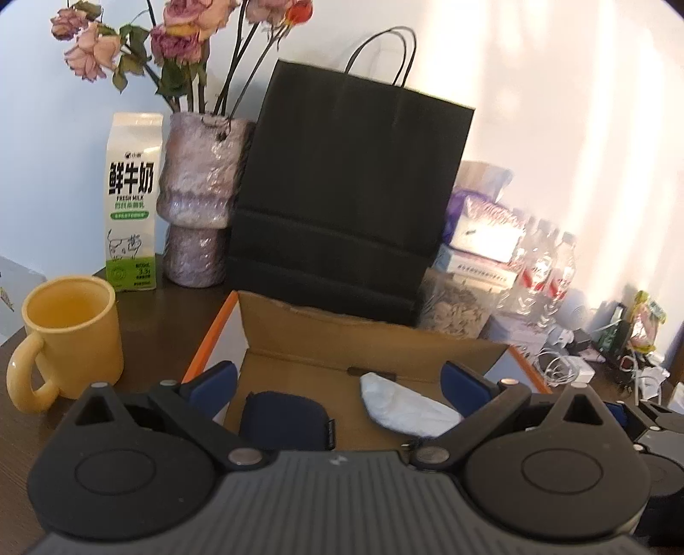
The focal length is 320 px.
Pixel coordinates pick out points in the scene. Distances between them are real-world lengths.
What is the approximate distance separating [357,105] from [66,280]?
14.59 inches

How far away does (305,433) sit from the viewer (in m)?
0.221

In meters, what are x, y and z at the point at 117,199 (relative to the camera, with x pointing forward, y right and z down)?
(0.310, -0.270, -0.104)

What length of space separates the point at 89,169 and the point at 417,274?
0.636 meters

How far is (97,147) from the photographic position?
0.439 metres

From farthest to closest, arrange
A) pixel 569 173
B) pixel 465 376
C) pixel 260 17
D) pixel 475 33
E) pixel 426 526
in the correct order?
pixel 569 173, pixel 475 33, pixel 260 17, pixel 465 376, pixel 426 526

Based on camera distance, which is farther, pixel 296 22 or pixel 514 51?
pixel 514 51

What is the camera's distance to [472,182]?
0.403 metres

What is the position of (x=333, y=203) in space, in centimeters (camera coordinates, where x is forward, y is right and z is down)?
(38.1, -0.7, -10.0)

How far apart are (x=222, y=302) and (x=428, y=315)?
0.936ft

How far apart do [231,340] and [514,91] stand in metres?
0.558

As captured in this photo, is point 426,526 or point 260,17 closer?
point 426,526

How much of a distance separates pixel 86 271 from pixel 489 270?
756mm

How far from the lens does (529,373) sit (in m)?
0.304

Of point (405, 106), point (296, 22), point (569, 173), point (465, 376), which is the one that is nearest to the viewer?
point (465, 376)

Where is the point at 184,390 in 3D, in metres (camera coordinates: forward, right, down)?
(0.092, -0.051, 0.035)

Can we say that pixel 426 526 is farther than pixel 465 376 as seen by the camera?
No

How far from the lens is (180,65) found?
0.929 feet

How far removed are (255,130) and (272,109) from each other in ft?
0.113

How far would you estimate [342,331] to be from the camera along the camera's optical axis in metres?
0.328

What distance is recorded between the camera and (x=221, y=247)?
429 mm

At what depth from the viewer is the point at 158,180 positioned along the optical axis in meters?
0.359

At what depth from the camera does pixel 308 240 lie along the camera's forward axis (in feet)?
1.310
